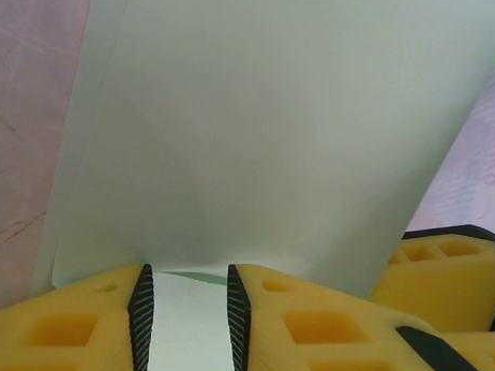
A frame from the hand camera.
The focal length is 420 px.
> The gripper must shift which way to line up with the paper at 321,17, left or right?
My answer: right.
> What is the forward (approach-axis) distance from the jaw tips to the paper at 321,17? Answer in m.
It's 0.029 m.
